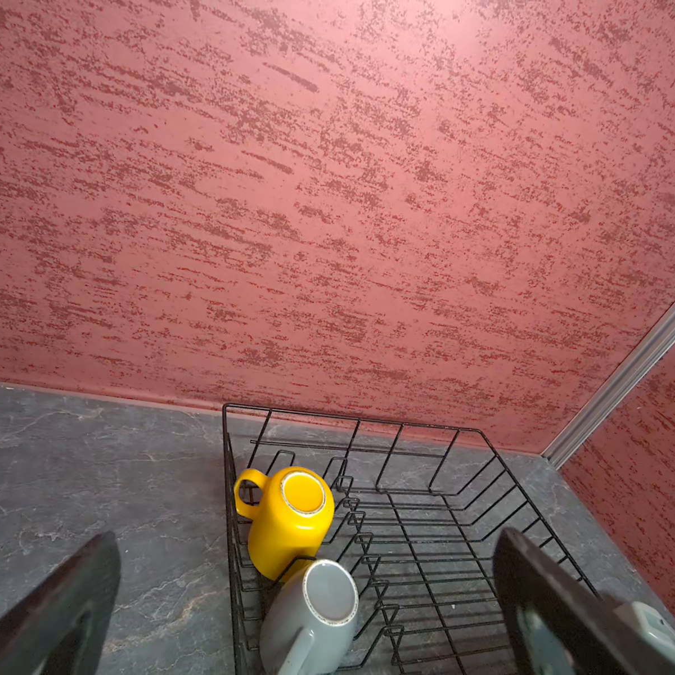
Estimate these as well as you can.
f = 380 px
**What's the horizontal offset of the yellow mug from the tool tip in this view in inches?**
0.5 inches to the left.

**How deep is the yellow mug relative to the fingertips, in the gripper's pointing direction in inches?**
8.2 inches.

